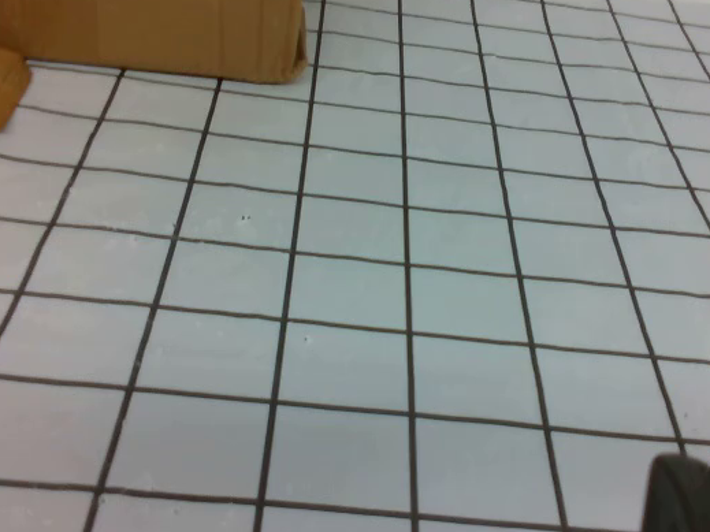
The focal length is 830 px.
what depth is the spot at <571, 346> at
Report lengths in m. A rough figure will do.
0.33 m
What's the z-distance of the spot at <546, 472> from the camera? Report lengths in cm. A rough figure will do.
28 cm
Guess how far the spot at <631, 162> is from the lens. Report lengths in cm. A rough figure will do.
44 cm
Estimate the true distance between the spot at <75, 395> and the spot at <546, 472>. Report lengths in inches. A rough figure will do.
6 in
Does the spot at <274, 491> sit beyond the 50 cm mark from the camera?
no
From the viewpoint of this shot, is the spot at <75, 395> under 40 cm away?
yes
